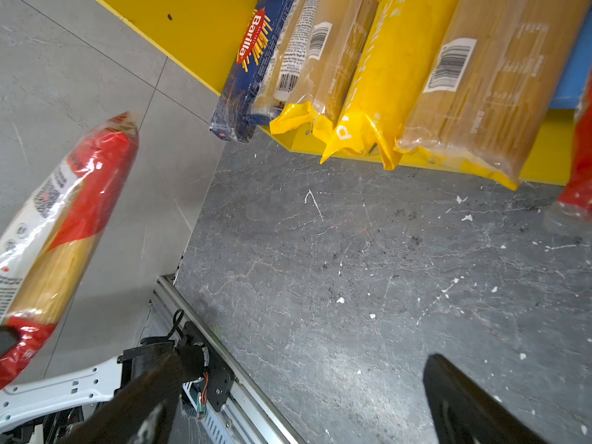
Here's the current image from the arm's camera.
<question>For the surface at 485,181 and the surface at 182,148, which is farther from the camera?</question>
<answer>the surface at 182,148</answer>
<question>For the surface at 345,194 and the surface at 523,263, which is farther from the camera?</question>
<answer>the surface at 345,194</answer>
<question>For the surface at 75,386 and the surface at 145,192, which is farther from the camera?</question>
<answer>the surface at 145,192</answer>
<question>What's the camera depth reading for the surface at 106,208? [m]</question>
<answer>~0.222m</answer>
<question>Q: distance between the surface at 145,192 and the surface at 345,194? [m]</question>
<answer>~0.542m</answer>
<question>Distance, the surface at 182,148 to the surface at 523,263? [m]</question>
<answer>~0.750m</answer>
